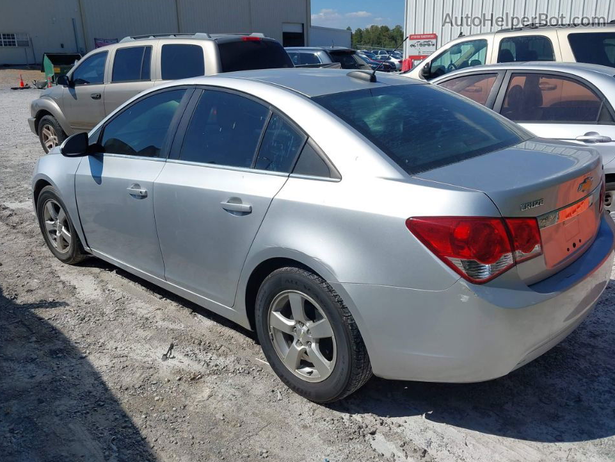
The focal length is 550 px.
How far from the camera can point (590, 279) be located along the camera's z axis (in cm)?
272

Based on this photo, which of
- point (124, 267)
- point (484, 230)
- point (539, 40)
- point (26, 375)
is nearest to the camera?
point (484, 230)

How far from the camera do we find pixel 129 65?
7.87 metres

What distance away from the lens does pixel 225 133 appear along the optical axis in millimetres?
3292

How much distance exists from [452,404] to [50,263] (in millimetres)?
3721

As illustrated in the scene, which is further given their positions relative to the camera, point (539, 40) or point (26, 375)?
point (539, 40)

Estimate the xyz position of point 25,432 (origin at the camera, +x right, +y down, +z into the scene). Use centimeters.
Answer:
(-141, 101, 274)

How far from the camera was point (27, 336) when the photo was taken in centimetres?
367

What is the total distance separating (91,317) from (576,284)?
10.3 ft

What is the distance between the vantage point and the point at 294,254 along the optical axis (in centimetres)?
271

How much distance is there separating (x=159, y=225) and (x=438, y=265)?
76.6 inches

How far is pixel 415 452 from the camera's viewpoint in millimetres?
2613

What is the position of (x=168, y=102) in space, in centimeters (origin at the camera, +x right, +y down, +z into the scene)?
(-95, -87, 376)

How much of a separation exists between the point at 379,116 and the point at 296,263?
0.93 meters

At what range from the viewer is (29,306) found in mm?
4101

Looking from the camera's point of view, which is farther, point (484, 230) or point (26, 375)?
point (26, 375)

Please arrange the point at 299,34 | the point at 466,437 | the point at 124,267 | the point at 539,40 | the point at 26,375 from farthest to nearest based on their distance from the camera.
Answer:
the point at 299,34, the point at 539,40, the point at 124,267, the point at 26,375, the point at 466,437

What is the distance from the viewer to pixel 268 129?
3074mm

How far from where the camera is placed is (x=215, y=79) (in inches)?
139

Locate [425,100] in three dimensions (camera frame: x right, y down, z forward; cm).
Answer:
(71, -79, 334)

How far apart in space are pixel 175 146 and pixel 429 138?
5.33 ft

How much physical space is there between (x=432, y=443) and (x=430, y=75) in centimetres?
675

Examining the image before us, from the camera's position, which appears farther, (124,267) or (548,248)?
(124,267)
